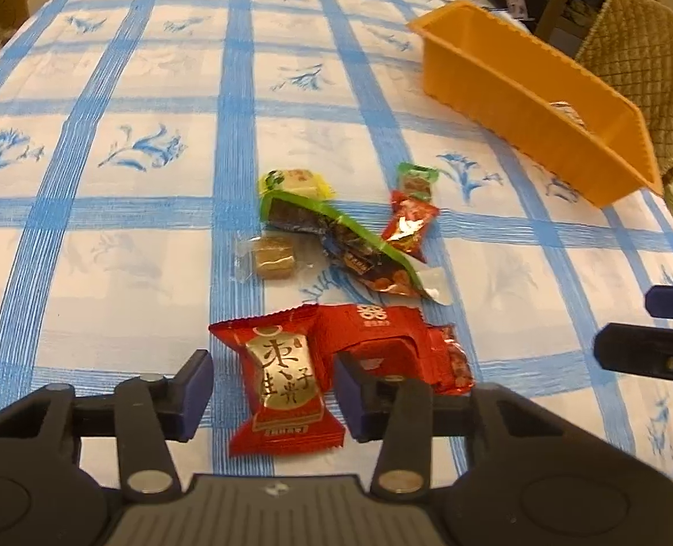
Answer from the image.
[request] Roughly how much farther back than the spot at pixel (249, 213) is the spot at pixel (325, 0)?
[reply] 23.5 centimeters
